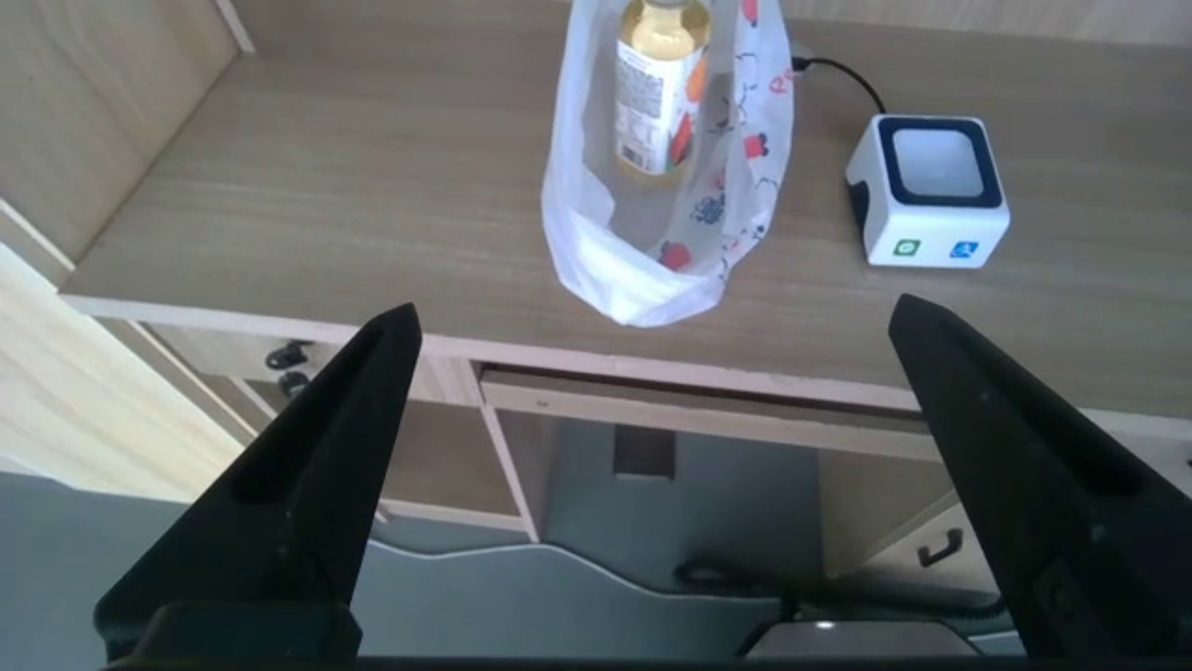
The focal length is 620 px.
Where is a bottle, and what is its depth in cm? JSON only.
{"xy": [647, 110], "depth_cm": 48.9}
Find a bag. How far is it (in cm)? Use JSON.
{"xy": [647, 278], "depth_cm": 39.4}
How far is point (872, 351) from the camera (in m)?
0.463
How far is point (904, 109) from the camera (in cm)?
62.1
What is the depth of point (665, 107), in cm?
48.2
